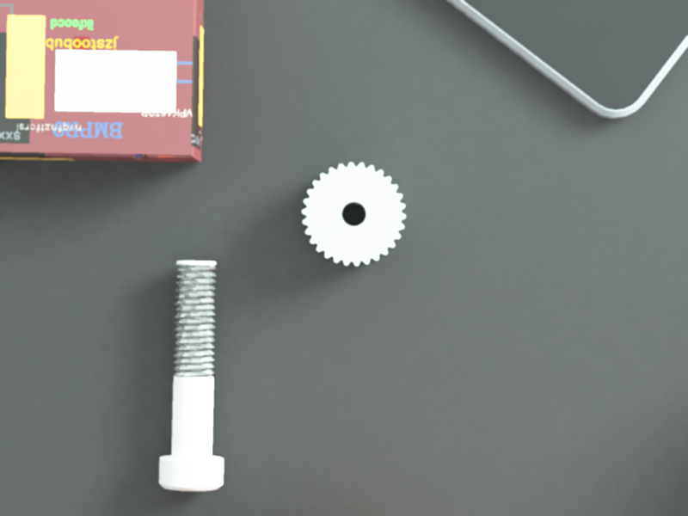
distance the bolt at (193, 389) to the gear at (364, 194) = 3.0 in
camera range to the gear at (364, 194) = 21.5 in
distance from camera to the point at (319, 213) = 21.5 in
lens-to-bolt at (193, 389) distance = 21.7 in
